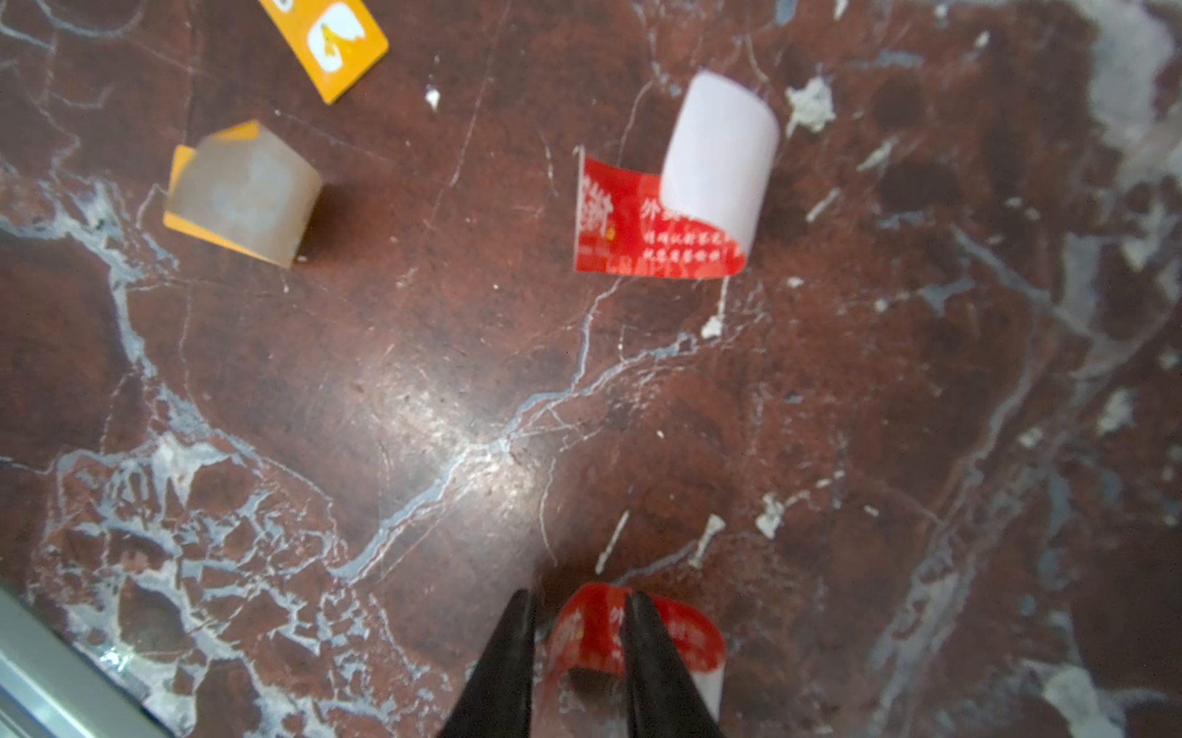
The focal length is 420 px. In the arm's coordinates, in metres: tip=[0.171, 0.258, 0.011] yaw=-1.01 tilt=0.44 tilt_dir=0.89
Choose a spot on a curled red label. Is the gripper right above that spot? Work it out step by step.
Curled red label: pixel (687, 631)
Where the gripper would land: (581, 604)
Offset right in the picture ≈ 0.024 m
Offset up in the picture ≈ -0.003 m
Picture right, in the arm's axes = (cos(yaw), sin(yaw)) = (cos(-1.01), sin(-1.01)) = (0.532, -0.847)
Picture up, in the arm's axes = (-sin(yaw), cos(yaw)) = (0.847, 0.532)
Move = offset right × picture right + offset up × picture up = 0.024 × (0.532, -0.847) + (-0.003) × (0.847, 0.532) = (0.010, -0.022) m
New position = tip + move = (0.171, 0.258) + (0.010, -0.022) = (0.181, 0.236) m
Length of the move = √(0.010² + (-0.022)²) = 0.024 m
Lined up (within 0.02 m)? 0.024 ≥ 0.02, so no
